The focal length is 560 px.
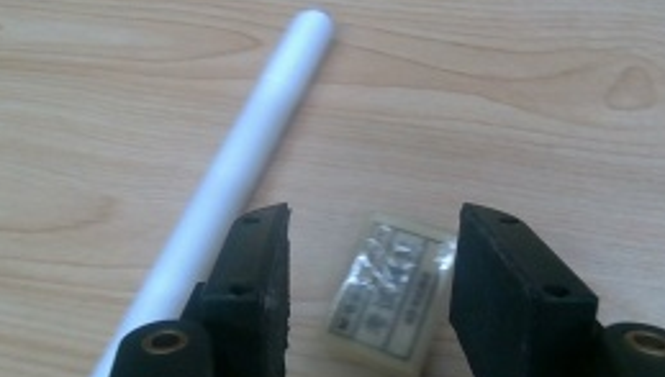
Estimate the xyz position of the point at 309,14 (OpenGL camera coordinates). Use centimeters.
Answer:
(-0.7, 4.9, -16.1)

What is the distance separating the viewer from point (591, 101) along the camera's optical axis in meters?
0.149

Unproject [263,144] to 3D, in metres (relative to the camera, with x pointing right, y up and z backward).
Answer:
(-0.018, 0.011, -0.147)

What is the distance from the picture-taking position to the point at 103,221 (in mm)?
151

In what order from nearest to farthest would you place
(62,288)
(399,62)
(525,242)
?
1. (525,242)
2. (62,288)
3. (399,62)

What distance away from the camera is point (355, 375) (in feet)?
0.403

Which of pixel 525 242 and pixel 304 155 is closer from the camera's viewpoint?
pixel 525 242

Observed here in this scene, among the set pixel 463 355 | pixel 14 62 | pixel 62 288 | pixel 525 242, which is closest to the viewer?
pixel 525 242

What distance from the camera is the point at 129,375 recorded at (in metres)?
0.062

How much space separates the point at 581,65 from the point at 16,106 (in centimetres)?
16.9

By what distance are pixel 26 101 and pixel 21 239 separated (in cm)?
5.0

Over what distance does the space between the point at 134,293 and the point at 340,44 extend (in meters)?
0.092

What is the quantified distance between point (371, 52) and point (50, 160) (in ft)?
0.328

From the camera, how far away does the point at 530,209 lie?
0.136 m

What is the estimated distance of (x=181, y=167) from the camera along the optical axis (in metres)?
0.156

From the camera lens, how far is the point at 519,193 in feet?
0.456

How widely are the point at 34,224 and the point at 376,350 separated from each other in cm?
10.4

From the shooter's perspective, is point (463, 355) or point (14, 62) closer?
point (463, 355)

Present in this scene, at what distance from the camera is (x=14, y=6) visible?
200 mm

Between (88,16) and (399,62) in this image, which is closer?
(399,62)

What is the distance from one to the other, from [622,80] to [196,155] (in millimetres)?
116

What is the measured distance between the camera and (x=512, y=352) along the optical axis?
0.253 feet

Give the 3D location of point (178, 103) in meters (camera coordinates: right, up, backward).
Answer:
(-0.046, 0.025, -0.167)
